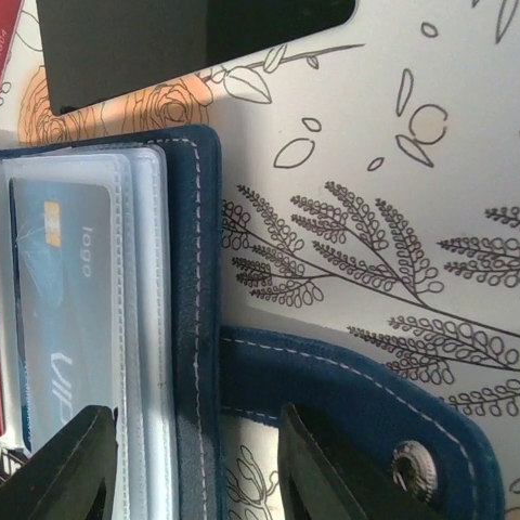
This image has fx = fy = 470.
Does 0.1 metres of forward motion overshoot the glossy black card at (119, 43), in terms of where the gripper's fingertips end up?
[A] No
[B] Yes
B

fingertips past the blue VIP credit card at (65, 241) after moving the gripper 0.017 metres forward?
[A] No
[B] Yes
A

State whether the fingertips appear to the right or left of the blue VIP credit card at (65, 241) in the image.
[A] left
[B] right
B

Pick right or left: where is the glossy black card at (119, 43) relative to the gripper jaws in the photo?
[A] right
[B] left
B

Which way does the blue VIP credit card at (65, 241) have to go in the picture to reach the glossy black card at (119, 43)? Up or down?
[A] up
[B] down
A

